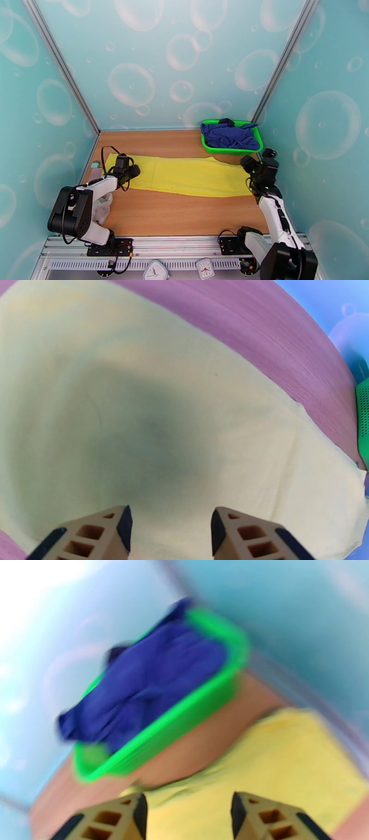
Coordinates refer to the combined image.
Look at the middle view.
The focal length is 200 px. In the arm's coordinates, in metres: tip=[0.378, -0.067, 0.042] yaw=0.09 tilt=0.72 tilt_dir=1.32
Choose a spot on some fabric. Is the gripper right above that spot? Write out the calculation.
Fabric: at (185, 418)
Spot straight below the gripper: (163, 503)
Error right in the image ≈ 0.015 m
Error up in the image ≈ 0.059 m
Image right, in the arm's axes = (cos(yaw), sin(yaw)) = (cos(0.09), sin(0.09)) = (0.996, 0.090)
Image up, in the arm's axes = (-sin(yaw), cos(yaw)) = (-0.090, 0.996)
Move = error right * image right + error up * image up = 0.015 * (0.996, 0.090) + 0.059 * (-0.090, 0.996) = (0.010, 0.060) m
Target = tip + move = (0.378, -0.067) + (0.010, 0.060) = (0.388, -0.007) m
Length of the move = sqrt(0.010^2 + 0.060^2) = 0.061 m
Lined up (within 0.02 m)? 0.061 >= 0.02, so no
